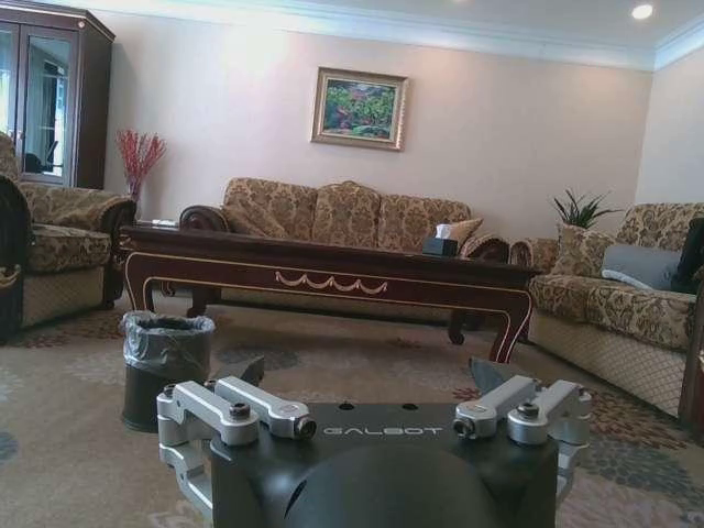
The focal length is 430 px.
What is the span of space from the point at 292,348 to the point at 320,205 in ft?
5.74

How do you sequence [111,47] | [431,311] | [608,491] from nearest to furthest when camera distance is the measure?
[608,491] < [431,311] < [111,47]

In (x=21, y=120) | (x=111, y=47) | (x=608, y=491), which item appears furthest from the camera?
(x=111, y=47)

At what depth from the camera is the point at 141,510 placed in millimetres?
808

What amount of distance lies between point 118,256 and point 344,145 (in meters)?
2.15

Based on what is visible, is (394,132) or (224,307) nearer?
(224,307)

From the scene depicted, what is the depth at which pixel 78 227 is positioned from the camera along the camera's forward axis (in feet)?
7.39

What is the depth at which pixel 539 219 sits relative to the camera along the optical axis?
3.86 meters

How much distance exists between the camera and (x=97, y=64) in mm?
3491

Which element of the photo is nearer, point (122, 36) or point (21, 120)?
point (21, 120)

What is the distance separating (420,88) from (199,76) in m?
1.94

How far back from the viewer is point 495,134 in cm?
381.5

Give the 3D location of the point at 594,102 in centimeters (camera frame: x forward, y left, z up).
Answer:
(382.5, -222.1, 147.0)

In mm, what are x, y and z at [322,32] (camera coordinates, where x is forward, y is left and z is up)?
(3730, 208, 2042)

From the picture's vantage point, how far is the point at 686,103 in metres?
3.42

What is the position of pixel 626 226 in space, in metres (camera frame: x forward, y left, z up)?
(2.641, -1.729, 0.251)

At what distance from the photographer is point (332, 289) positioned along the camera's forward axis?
1.75m

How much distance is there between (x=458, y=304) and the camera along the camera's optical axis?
5.798 ft

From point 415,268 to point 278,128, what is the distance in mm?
2533

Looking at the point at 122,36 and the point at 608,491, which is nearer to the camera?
the point at 608,491

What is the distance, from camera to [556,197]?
12.638 feet

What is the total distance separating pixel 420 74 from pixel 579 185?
1735 millimetres

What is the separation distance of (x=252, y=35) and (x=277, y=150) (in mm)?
1007
